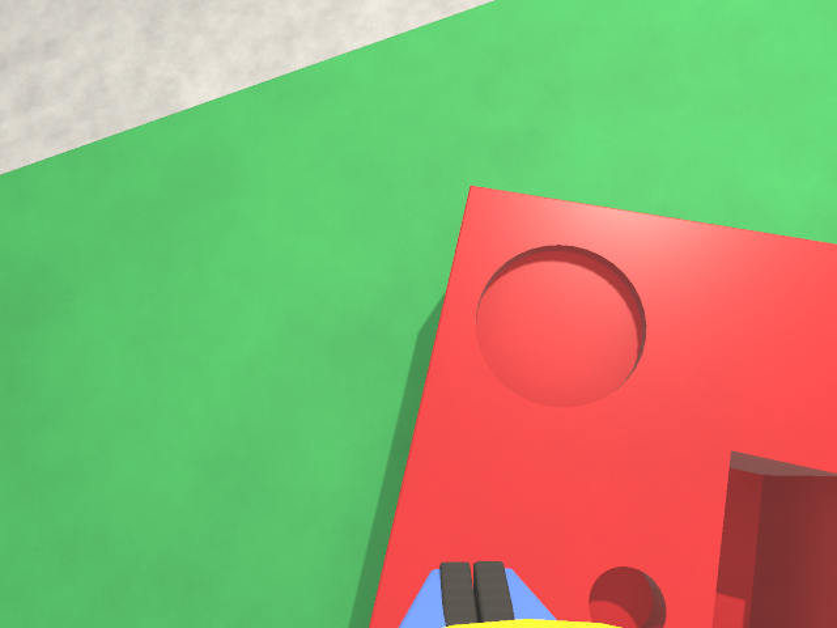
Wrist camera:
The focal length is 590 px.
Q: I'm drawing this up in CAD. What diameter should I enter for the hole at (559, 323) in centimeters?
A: ~5.0 centimeters
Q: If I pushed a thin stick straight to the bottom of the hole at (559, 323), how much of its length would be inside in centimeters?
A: ~0.5 centimeters
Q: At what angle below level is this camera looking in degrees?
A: ~74°
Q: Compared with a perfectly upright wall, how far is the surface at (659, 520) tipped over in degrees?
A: ~90°
